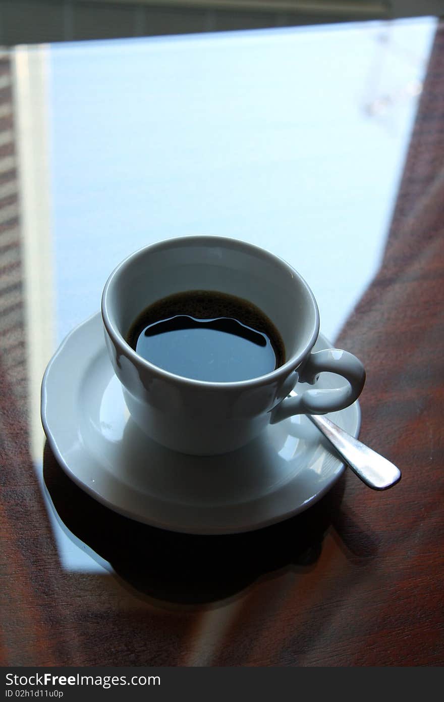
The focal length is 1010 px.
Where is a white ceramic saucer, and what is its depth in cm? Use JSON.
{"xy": [173, 473], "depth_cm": 41.4}
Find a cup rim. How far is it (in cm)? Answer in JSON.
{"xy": [196, 382], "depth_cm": 37.8}
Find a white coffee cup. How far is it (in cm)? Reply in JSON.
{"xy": [222, 401], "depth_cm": 38.3}
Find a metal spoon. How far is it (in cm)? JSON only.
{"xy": [358, 455], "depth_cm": 42.1}
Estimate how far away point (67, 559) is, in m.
0.40
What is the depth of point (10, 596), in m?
0.39
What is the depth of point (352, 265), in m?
0.53
